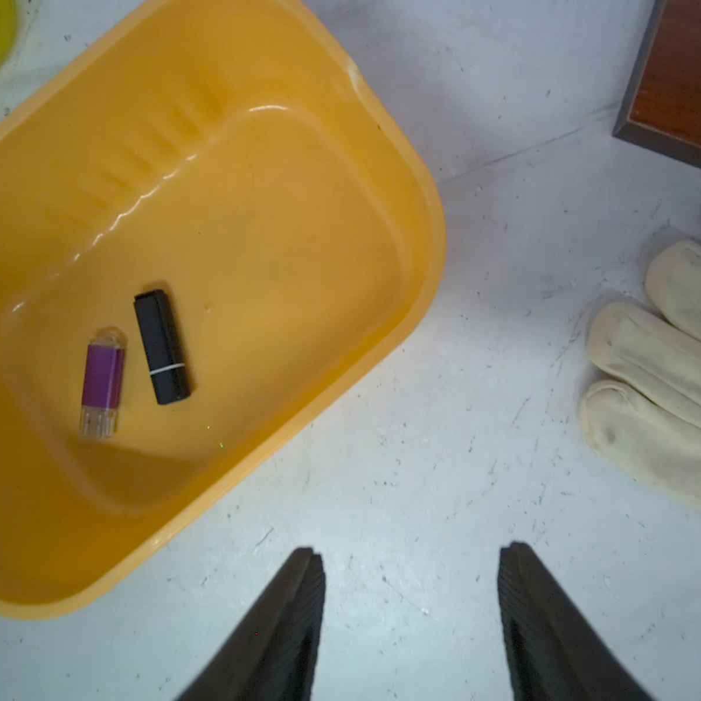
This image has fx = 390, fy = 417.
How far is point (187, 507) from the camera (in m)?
0.15
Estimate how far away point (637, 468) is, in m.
0.20
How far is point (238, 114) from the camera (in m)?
0.22
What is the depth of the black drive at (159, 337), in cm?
19.3
